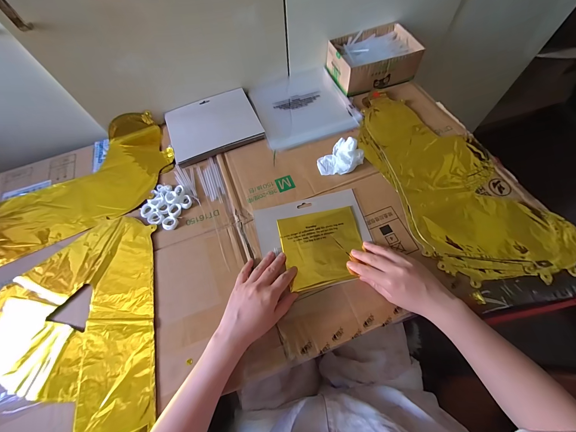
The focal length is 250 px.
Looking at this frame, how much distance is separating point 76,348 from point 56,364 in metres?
0.035

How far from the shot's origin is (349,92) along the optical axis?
0.588m

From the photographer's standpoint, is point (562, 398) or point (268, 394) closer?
point (562, 398)

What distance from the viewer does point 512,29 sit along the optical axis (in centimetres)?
92.3

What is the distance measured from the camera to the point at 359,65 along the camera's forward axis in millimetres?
545

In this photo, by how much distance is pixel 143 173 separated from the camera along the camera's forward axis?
0.525 m

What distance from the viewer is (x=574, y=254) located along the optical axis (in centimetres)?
41.2

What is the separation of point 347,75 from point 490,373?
0.589 meters

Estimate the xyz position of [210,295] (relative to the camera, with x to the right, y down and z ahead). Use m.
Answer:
(-0.127, 0.131, 0.409)

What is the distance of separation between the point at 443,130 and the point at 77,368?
0.789 meters

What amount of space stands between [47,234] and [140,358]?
1.064 feet

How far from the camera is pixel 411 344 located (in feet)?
3.522

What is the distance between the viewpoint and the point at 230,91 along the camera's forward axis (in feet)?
1.979

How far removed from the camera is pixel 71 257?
447 mm

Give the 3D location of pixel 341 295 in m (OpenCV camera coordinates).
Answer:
(0.087, 0.128, 0.399)

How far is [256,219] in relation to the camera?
45.4cm

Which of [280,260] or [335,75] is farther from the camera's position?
[335,75]

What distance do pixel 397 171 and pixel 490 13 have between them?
984 millimetres

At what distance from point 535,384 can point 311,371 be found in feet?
1.179

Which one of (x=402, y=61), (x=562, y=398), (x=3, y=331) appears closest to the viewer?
(x=562, y=398)

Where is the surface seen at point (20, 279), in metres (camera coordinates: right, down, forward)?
(-0.471, 0.112, 0.435)

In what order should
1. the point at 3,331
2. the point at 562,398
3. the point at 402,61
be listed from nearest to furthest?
the point at 562,398 → the point at 3,331 → the point at 402,61

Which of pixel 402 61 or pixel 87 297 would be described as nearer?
pixel 87 297
